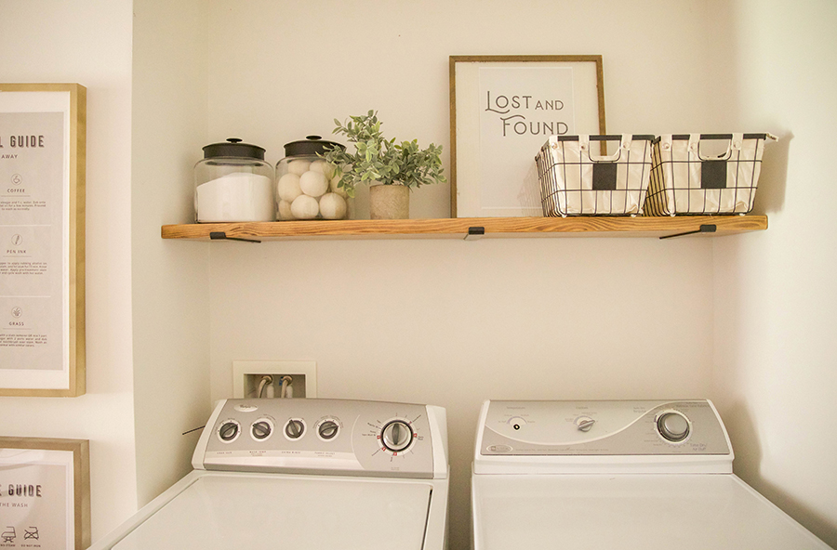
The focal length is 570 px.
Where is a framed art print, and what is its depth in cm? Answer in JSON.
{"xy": [515, 124], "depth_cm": 153.9}
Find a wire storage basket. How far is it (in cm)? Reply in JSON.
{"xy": [705, 174], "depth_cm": 129.7}
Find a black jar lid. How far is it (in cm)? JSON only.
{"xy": [233, 150], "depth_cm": 138.4}
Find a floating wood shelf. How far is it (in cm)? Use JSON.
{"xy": [473, 229], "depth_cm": 130.9}
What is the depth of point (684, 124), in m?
1.559
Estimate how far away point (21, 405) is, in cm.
127.1
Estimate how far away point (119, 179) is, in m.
1.250
